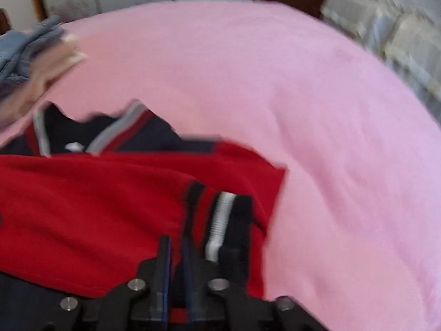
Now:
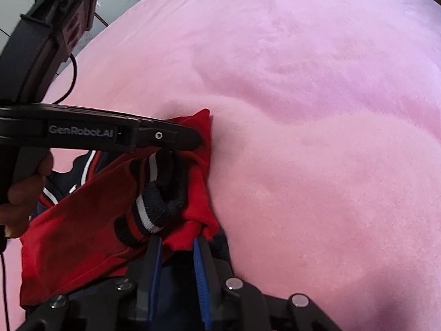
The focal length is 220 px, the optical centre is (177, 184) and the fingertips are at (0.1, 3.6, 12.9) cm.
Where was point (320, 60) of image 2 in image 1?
[387, 193]
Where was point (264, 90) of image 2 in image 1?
[337, 190]
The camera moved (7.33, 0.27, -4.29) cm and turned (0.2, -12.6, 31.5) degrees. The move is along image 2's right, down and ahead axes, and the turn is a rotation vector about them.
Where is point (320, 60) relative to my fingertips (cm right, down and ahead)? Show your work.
In image 1: (387, 193)
Lens distortion: too large to triangulate
Estimated depth ≈ 13.4 cm
Right of the camera ≈ 12.0 cm
Down from the camera ≈ -10.5 cm
Offset = (right, down, depth) - fingertips = (12.0, -10.5, 13.4) - (0.1, 3.6, 12.9) = (11.9, -14.1, 0.5) cm
Would the fingertips close on that exact spot? no
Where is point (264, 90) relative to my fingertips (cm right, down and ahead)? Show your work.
In image 1: (337, 190)
Lens distortion: too large to triangulate
Estimated depth ≈ 15.9 cm
Right of the camera ≈ 7.1 cm
Down from the camera ≈ -7.7 cm
Offset = (right, down, depth) - fingertips = (7.1, -7.7, 15.9) - (0.1, 3.6, 12.9) = (7.0, -11.3, 3.0) cm
Would the fingertips close on that exact spot? no
